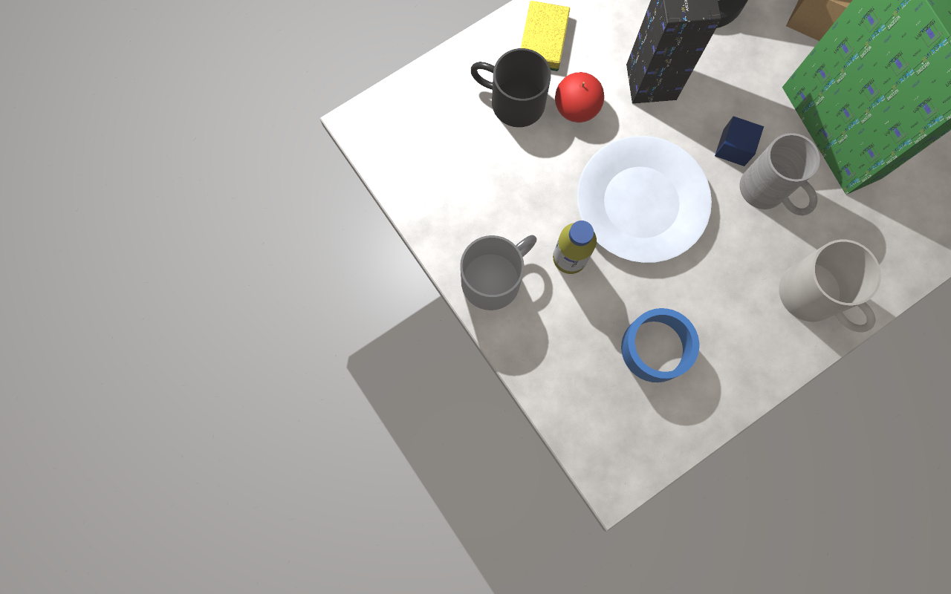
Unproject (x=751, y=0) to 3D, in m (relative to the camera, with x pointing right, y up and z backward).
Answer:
(0.424, 0.456, -1.161)

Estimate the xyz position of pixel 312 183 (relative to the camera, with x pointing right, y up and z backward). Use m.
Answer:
(-0.374, 0.262, -1.734)

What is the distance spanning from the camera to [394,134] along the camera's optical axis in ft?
3.642

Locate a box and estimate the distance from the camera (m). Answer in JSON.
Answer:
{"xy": [669, 47], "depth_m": 0.975}

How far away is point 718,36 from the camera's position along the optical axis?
3.764 ft

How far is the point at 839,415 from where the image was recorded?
5.317 feet

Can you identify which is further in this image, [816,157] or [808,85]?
[808,85]

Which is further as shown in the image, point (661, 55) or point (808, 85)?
point (808, 85)

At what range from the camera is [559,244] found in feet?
3.248

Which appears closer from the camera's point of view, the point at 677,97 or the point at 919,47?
the point at 919,47

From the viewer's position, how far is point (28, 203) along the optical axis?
1720 millimetres

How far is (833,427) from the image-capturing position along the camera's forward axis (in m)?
1.615

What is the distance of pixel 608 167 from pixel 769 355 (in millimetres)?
345

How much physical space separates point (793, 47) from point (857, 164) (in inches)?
8.91

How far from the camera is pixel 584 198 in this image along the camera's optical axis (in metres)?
1.071

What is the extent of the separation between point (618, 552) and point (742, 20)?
103.7cm

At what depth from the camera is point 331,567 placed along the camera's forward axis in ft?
5.080

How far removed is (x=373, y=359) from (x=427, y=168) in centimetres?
65.2
